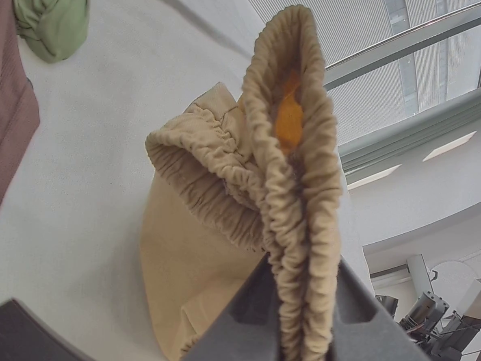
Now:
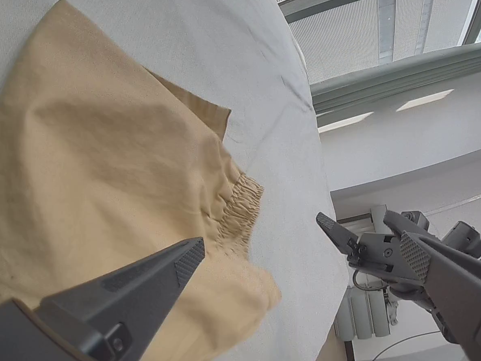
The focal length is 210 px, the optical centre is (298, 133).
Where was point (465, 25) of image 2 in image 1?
[478, 70]
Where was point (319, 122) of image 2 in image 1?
[350, 180]
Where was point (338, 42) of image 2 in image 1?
[362, 106]
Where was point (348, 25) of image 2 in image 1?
[369, 90]
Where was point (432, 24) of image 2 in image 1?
[447, 75]
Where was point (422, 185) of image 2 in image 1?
[459, 229]
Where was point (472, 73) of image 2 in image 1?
out of view
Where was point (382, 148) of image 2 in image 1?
[414, 198]
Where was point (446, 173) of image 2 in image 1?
out of view
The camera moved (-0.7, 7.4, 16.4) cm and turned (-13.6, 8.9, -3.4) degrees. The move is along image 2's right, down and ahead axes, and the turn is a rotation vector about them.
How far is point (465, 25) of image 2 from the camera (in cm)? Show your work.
In image 1: (478, 70)
Lens distortion: too large to triangulate
Depth ~ 141.9 cm
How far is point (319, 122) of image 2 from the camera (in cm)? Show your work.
In image 1: (350, 180)
Lens distortion: small
Without the rotation = (350, 180) rotated by (13.6, -8.9, 3.4) degrees = (314, 131)
Disparity in y = 131 - 122 = 9 px, too small to triangulate
Depth ~ 206.4 cm
